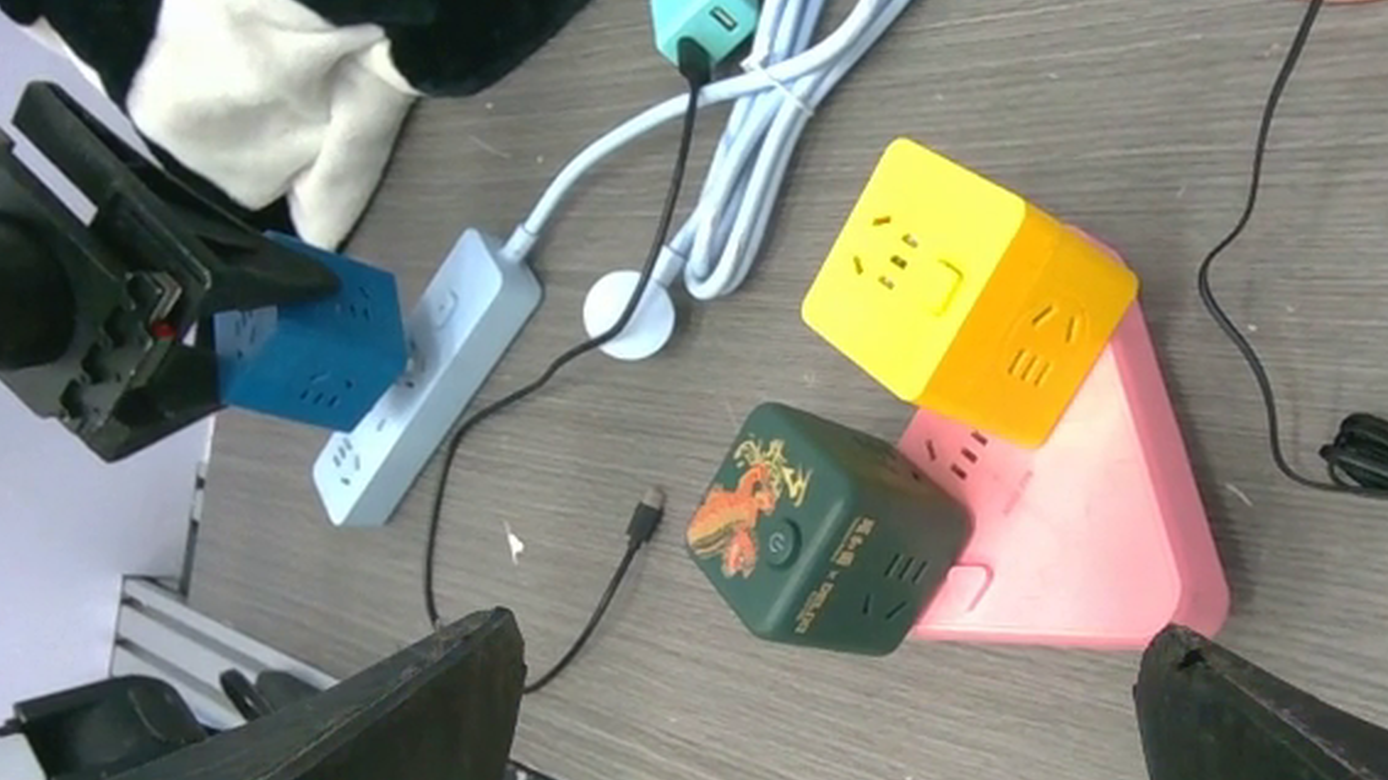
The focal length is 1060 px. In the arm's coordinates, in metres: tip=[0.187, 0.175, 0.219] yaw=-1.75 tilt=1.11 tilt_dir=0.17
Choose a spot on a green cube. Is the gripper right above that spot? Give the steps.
Green cube: at (825, 533)
Where the gripper would land: (1232, 651)
Gap right in the picture ≈ -0.082 m
Gap up in the picture ≈ 0.033 m
Picture right, in the arm's axes = (cos(yaw), sin(yaw)) = (cos(-1.75), sin(-1.75)) = (-0.178, -0.984)
Picture up, in the arm's axes = (-sin(yaw), cos(yaw)) = (0.984, -0.178)
Move = gap right × picture right + gap up × picture up = -0.082 × (-0.178, -0.984) + 0.033 × (0.984, -0.178) = (0.047, 0.075) m
Target = tip + move = (0.187, 0.175) + (0.047, 0.075) = (0.234, 0.250) m
Length of the move = √(0.047² + 0.075²) = 0.089 m
Lined up (within 0.02 m)? 0.089 ≥ 0.02, so no
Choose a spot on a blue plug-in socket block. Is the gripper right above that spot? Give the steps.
Blue plug-in socket block: at (312, 359)
Where the gripper would land: (1232, 651)
Gap right in the picture ≈ -0.355 m
Gap up in the picture ≈ 0.128 m
Picture right, in the arm's axes = (cos(yaw), sin(yaw)) = (cos(-1.75), sin(-1.75)) = (-0.178, -0.984)
Picture up, in the arm's axes = (-sin(yaw), cos(yaw)) = (0.984, -0.178)
Move = gap right × picture right + gap up × picture up = -0.355 × (-0.178, -0.984) + 0.128 × (0.984, -0.178) = (0.189, 0.327) m
Target = tip + move = (0.187, 0.175) + (0.189, 0.327) = (0.376, 0.502) m
Length of the move = √(0.189² + 0.327²) = 0.378 m
Lined up (within 0.02 m)? 0.378 ≥ 0.02, so no
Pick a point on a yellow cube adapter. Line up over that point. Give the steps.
Yellow cube adapter: at (969, 298)
Where the gripper would land: (1232, 651)
Gap right in the picture ≈ -0.034 m
Gap up in the picture ≈ 0.089 m
Picture right, in the arm's axes = (cos(yaw), sin(yaw)) = (cos(-1.75), sin(-1.75)) = (-0.178, -0.984)
Picture up, in the arm's axes = (-sin(yaw), cos(yaw)) = (0.984, -0.178)
Move = gap right × picture right + gap up × picture up = -0.034 × (-0.178, -0.984) + 0.089 × (0.984, -0.178) = (0.094, 0.018) m
Target = tip + move = (0.187, 0.175) + (0.094, 0.018) = (0.281, 0.193) m
Length of the move = √(0.094² + 0.018²) = 0.096 m
Already lined up (within 0.02 m)? 0.096 ≥ 0.02, so no
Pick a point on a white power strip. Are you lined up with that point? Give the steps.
White power strip: at (479, 300)
Where the gripper would land: (1232, 651)
Gap right in the picture ≈ -0.323 m
Gap up in the picture ≈ 0.164 m
Picture right, in the arm's axes = (cos(yaw), sin(yaw)) = (cos(-1.75), sin(-1.75)) = (-0.178, -0.984)
Picture up, in the arm's axes = (-sin(yaw), cos(yaw)) = (0.984, -0.178)
Move = gap right × picture right + gap up × picture up = -0.323 × (-0.178, -0.984) + 0.164 × (0.984, -0.178) = (0.219, 0.289) m
Target = tip + move = (0.187, 0.175) + (0.219, 0.289) = (0.406, 0.464) m
Length of the move = √(0.219² + 0.289²) = 0.363 m
Lined up (within 0.02 m)? 0.363 ≥ 0.02, so no
